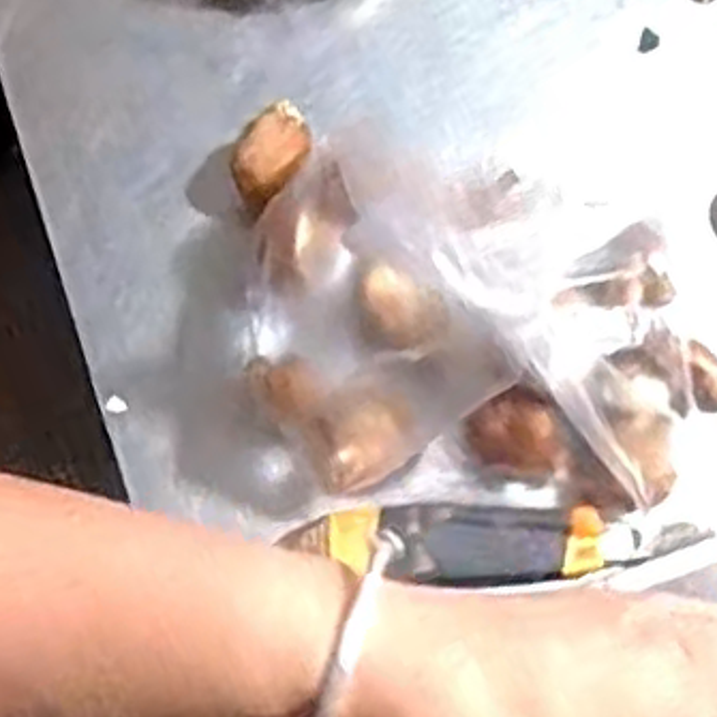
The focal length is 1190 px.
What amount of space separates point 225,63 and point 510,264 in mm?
248

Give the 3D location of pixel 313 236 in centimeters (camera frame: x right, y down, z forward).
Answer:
(-2.2, -5.9, 56.8)

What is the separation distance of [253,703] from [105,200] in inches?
15.55

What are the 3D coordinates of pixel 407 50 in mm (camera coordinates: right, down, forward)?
(27, -168, 641)

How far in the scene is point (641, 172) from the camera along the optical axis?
0.610 meters

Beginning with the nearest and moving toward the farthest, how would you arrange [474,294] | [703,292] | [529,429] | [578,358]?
[474,294] < [578,358] < [529,429] < [703,292]

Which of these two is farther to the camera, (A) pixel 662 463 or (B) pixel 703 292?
(B) pixel 703 292

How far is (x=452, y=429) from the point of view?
54.7cm

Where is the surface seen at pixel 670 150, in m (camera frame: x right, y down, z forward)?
(0.162, -0.108, 0.616)

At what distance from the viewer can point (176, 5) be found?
0.653 meters

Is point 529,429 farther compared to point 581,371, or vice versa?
point 529,429

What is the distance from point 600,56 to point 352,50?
13.4cm

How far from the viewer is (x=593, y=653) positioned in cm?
27.2

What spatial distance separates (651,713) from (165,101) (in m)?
0.468

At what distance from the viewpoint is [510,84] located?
633mm

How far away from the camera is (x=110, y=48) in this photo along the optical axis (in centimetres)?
65.0

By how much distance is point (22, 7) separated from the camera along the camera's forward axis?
0.667 meters

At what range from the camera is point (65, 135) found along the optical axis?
640 mm

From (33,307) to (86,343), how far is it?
1317 millimetres

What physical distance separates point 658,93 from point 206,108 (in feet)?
0.795

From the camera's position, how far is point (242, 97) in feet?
2.085

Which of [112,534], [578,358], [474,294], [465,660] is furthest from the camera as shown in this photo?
[578,358]

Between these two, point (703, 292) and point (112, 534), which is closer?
point (112, 534)
